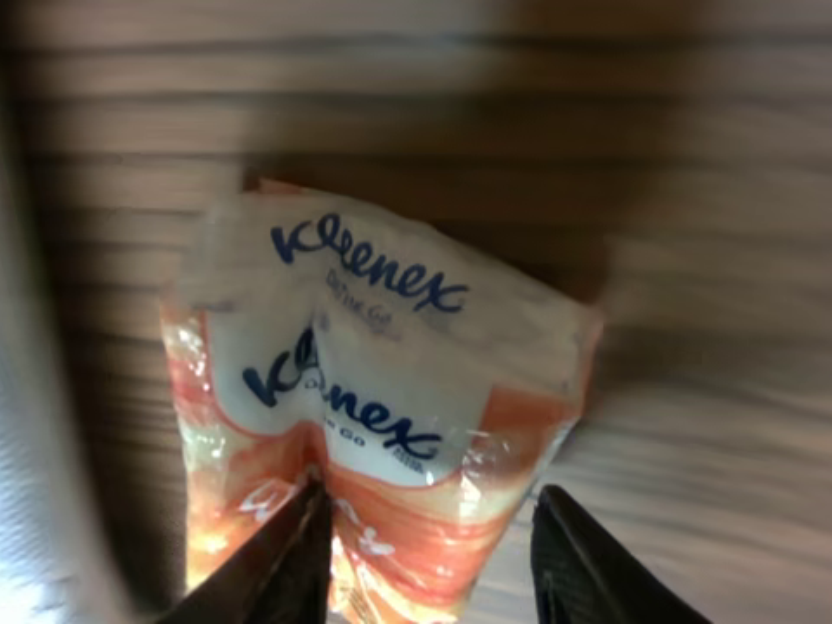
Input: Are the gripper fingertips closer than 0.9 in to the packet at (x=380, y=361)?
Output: Nope
